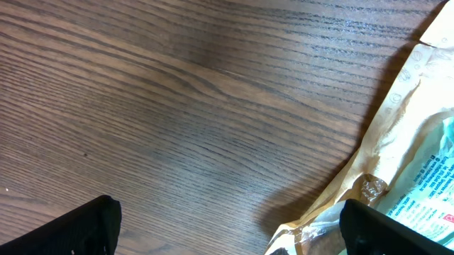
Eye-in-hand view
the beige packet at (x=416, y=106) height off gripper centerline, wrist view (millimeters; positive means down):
-27
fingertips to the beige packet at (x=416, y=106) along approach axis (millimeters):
49
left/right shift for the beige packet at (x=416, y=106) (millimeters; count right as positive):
106
